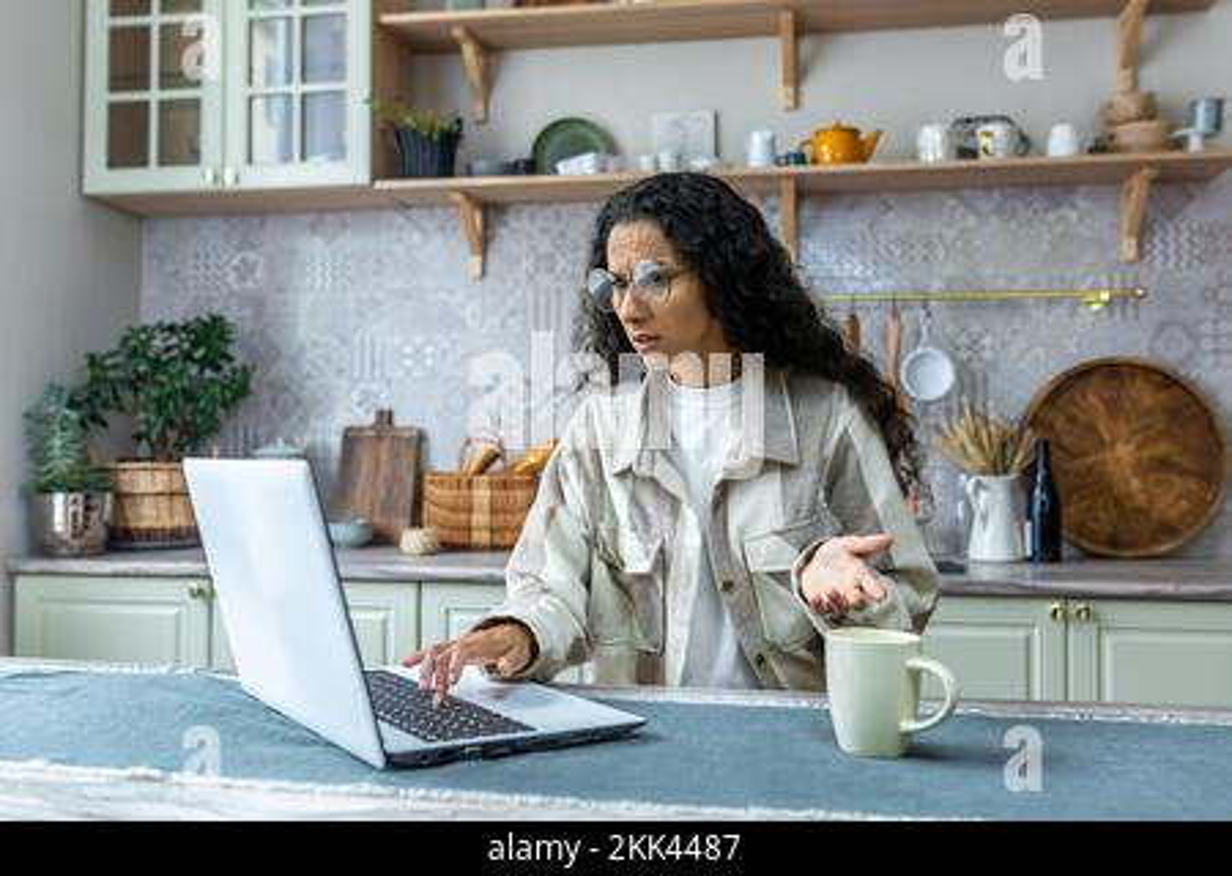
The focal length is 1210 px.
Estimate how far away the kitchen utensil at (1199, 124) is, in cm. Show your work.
Edges: (1199, 97), (1199, 150)
Physical size ≈ 11.4 cm
Size in pixels = 150 - 97 = 53 px
Depth = focal length · physical size / size in pixels = 1210 · 11.4 / 53 = 260.3 cm
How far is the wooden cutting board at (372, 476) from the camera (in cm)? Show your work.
Edges: (387, 408), (387, 542)
Physical size ≈ 33.4 cm
Size in pixels = 542 - 408 = 134 px
Depth = focal length · physical size / size in pixels = 1210 · 33.4 / 134 = 301.6 cm
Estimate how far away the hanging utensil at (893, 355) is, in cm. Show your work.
Edges: (893, 304), (893, 390)
Physical size ≈ 19.9 cm
Size in pixels = 390 - 304 = 86 px
Depth = focal length · physical size / size in pixels = 1210 · 19.9 / 86 = 280.0 cm
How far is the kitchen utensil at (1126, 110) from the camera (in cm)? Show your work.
Edges: (1101, 112), (1156, 102)
Physical size ≈ 12.0 cm
Size in pixels = √((1156 - 1101)² + (112 - 102)²) = 56 px
Depth = focal length · physical size / size in pixels = 1210 · 12.0 / 56 = 259.3 cm
